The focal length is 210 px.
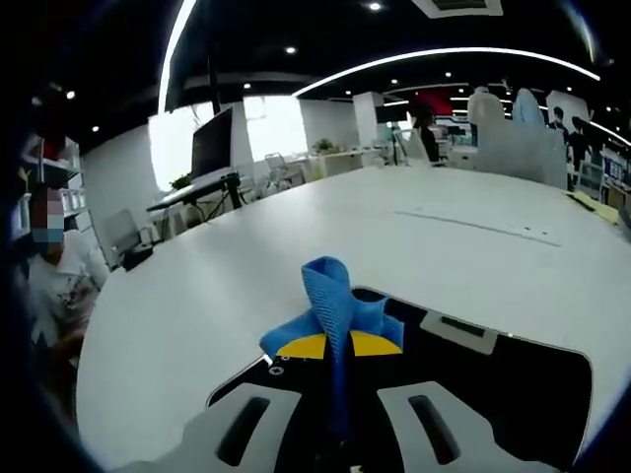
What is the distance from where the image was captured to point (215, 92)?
59.8cm

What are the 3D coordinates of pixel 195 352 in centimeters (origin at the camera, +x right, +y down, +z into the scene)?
(-11.2, 9.4, 13.3)

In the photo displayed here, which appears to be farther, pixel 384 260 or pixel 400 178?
pixel 400 178

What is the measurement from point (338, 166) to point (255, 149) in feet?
7.011

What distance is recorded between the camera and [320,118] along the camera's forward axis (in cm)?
518.5

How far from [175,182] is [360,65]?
3833mm

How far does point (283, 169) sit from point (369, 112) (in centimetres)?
333.8

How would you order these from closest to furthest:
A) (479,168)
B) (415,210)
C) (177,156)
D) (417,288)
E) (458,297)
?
(458,297) → (417,288) → (415,210) → (479,168) → (177,156)

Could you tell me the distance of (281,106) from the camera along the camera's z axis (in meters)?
4.436

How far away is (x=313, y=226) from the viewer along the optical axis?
13.70 inches

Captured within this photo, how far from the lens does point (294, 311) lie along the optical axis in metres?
0.171

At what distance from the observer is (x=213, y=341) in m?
0.145

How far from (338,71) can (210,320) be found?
488.9cm

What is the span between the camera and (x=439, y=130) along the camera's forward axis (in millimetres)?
2178

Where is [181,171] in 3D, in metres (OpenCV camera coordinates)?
(-2.959, -1.422, 3.294)

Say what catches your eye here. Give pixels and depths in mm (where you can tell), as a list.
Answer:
- mirror (493, 394)
- cloth (333, 305): 120 mm
- worktop (296, 246): 287 mm

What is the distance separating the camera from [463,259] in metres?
0.193
